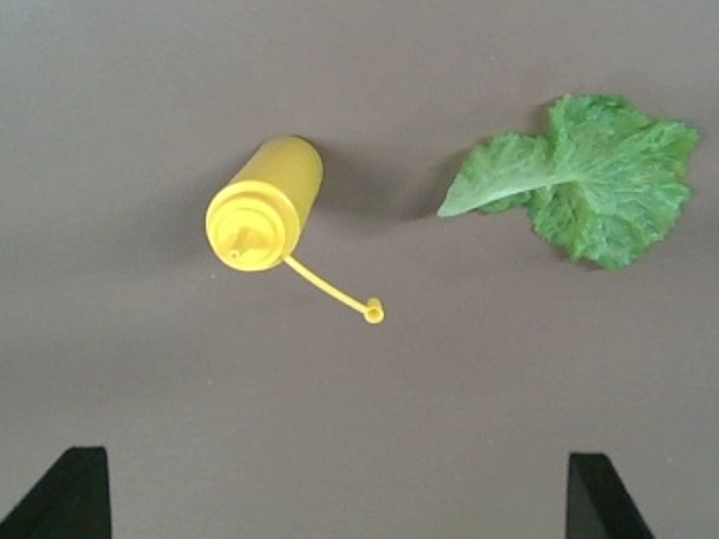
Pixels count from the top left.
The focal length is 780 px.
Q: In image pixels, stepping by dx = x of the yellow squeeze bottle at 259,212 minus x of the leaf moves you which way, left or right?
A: left
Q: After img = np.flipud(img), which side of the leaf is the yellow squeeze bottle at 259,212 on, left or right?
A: left
